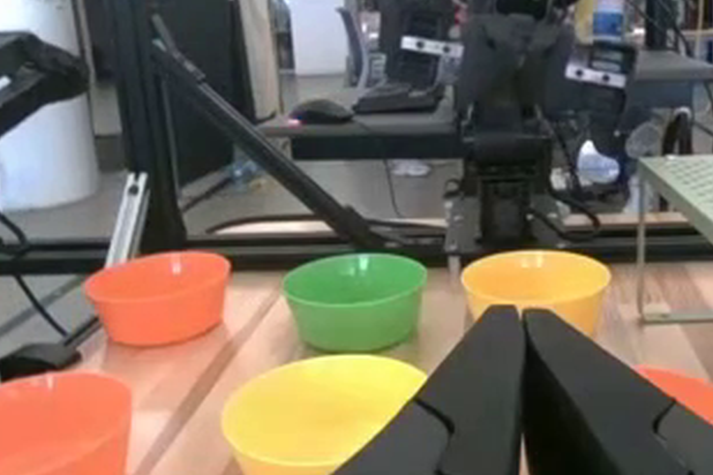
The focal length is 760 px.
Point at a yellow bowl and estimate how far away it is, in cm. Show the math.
Pixel: (529, 268)
Opposite edges: (462, 275), (603, 298)
Size in pixels = sqrt((603 - 462)^2 + (298 - 275)^2) = 143 px
True size ≈ 11.9 cm
Distance from the camera = focal length * true size / size in pixels = 760 * 11.9 / 143 = 63.2 cm
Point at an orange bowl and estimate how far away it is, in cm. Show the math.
Pixel: (146, 303)
Opposite edges: (95, 307), (225, 291)
Size in pixels = sqrt((225 - 95)^2 + (307 - 291)^2) = 131 px
True size ≈ 10.1 cm
Distance from the camera = focal length * true size / size in pixels = 760 * 10.1 / 131 = 58.6 cm
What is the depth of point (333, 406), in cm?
45.6
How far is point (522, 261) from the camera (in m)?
0.650
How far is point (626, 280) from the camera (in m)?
0.708
